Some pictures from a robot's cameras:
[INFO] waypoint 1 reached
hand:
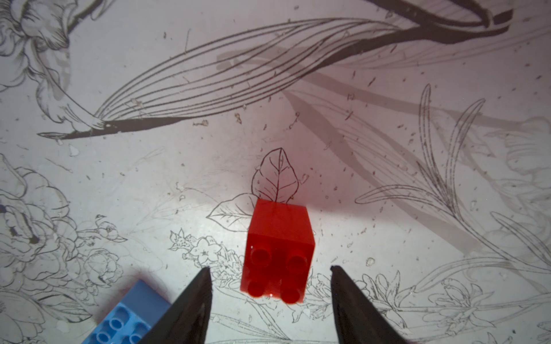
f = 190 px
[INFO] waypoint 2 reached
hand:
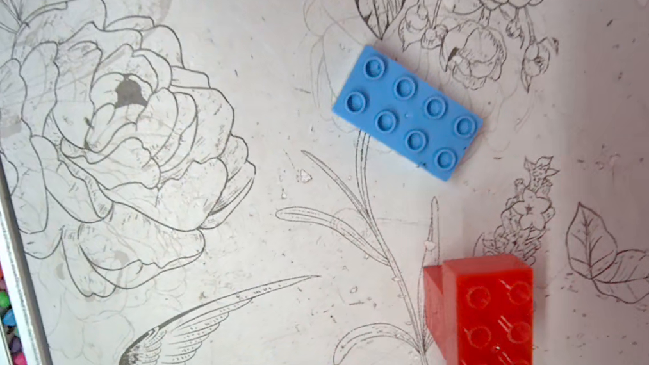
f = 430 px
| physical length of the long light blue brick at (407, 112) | 6.4 centimeters |
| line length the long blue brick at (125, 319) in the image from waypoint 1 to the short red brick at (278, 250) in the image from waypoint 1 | 12.1 centimeters |
